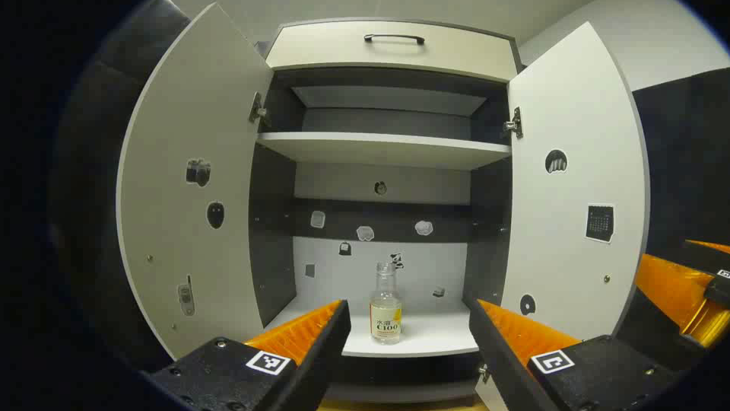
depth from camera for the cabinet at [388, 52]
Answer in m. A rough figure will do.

Maybe 0.36 m.

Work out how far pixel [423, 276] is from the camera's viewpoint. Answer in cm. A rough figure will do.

Roughly 62 cm from the viewpoint.

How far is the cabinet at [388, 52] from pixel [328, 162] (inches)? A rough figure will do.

That's roughly 14 in.

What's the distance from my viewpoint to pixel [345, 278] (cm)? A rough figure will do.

Close to 64 cm.

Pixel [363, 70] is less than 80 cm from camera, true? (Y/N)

Y

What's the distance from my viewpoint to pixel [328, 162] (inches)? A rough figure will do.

Depth: 25 in.

